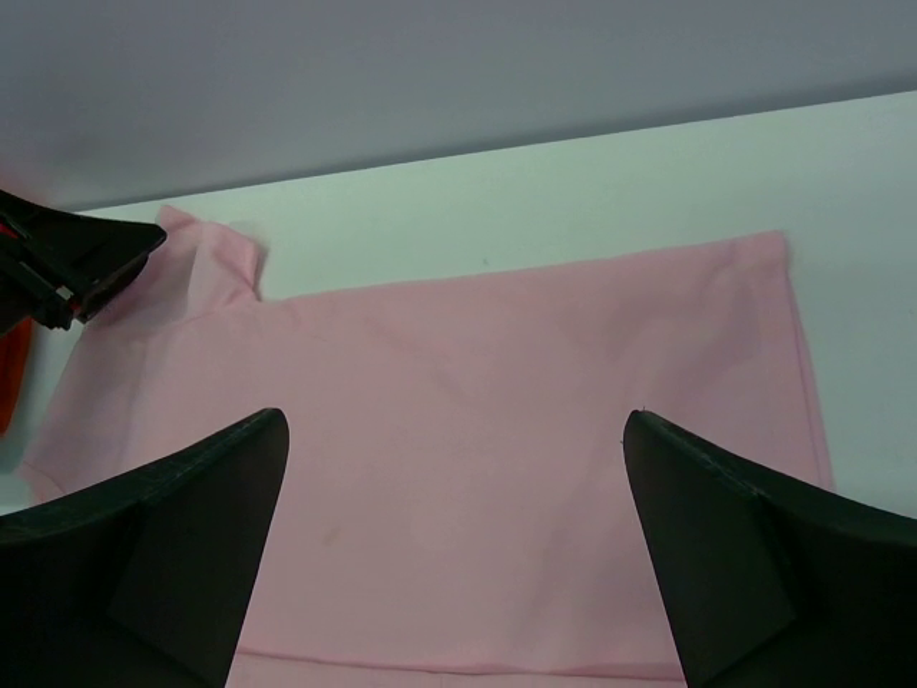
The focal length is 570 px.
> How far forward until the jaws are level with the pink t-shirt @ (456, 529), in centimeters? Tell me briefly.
Approx. 5.0cm.
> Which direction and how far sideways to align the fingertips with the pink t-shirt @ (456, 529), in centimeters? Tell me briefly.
For the pink t-shirt @ (456, 529): 0.3cm right.
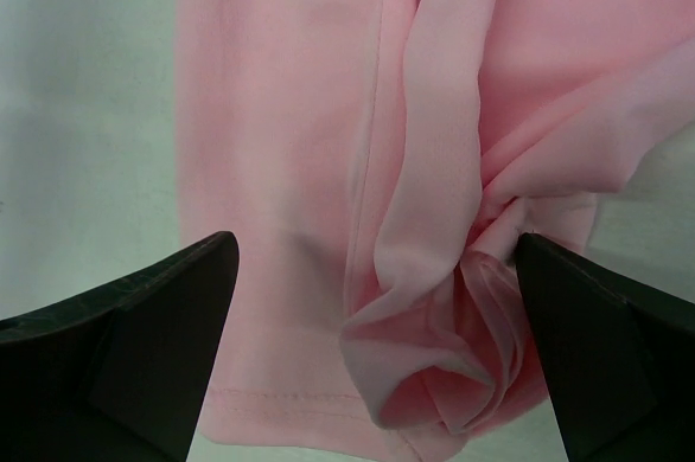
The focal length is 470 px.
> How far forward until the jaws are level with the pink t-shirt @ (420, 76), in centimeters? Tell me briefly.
Approx. 4.3cm.
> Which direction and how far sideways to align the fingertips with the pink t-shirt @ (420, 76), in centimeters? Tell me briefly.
For the pink t-shirt @ (420, 76): 1.7cm right.
